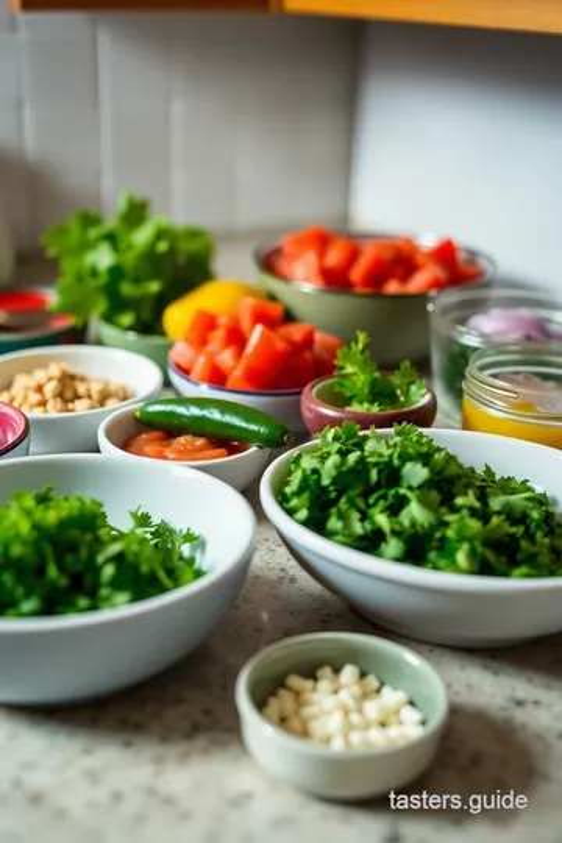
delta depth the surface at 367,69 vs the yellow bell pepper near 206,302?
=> 12.4in.
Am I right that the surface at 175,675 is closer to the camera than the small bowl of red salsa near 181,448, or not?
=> Yes.
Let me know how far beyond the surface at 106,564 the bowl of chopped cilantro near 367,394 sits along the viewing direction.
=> 8.4in.
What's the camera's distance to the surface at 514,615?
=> 34.7in.
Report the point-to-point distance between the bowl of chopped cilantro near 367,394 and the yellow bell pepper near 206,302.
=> 7.6in.
